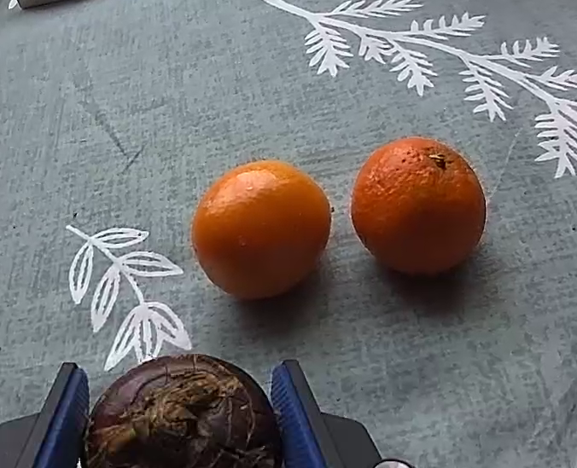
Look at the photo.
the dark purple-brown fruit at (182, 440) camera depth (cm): 9.6
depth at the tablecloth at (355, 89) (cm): 21.6
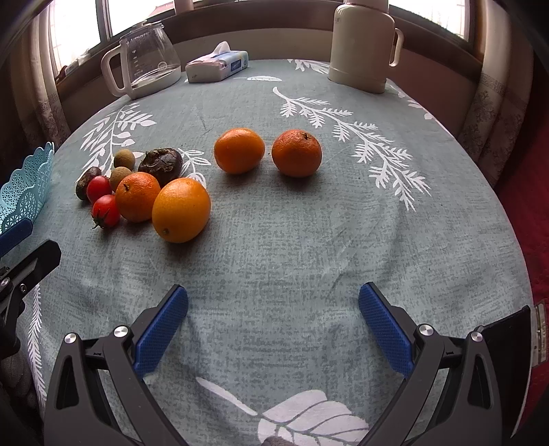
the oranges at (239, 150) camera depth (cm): 15.1
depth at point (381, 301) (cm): 8.6
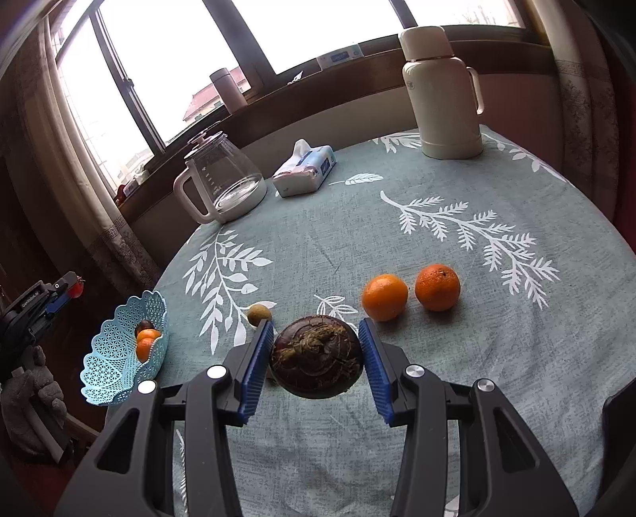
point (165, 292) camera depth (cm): 41.2
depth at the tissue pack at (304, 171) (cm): 43.7
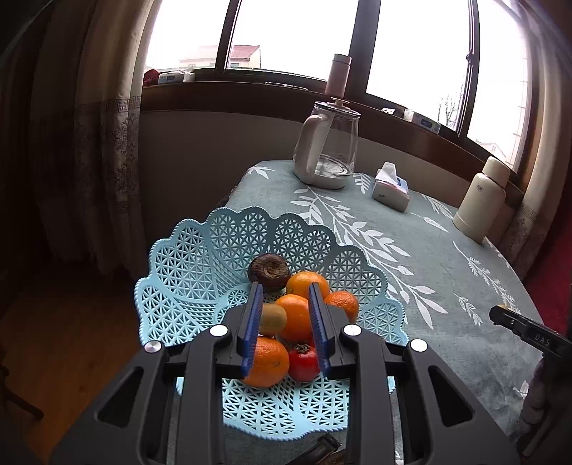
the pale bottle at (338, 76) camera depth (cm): 57.6
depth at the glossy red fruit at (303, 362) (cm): 14.1
